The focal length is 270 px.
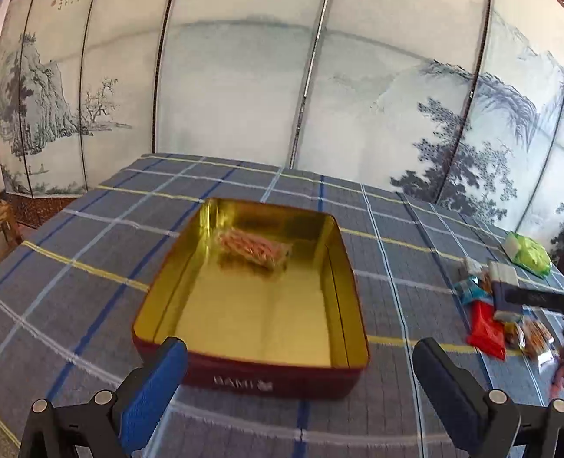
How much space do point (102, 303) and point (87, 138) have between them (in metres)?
1.094

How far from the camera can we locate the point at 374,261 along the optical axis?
0.371m

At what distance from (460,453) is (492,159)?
933 millimetres

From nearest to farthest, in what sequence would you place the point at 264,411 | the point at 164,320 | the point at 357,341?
the point at 264,411 → the point at 357,341 → the point at 164,320

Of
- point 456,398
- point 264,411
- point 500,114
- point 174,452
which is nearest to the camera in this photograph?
point 456,398

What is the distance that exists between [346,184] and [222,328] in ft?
1.680

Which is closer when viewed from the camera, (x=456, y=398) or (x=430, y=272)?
(x=456, y=398)

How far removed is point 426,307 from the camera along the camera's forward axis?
11.70 inches

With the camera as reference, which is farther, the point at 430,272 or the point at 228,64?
the point at 228,64

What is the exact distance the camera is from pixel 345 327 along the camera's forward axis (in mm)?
231

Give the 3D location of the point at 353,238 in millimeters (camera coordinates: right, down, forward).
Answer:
(114, 14, 418)

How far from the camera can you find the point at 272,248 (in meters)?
0.330

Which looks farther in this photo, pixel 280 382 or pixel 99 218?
pixel 99 218

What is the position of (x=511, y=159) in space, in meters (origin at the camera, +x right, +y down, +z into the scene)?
(0.825, -0.290, 0.690)

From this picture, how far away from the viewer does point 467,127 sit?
664mm

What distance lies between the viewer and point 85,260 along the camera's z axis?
279 millimetres

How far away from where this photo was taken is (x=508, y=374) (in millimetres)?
200

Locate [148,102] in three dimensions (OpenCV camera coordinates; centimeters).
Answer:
(-47.3, -45.7, 78.6)

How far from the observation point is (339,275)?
0.282 m

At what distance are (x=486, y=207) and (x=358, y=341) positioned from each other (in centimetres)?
95.1

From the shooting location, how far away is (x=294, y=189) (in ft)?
1.848

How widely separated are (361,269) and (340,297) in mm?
101

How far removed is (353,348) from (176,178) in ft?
1.616
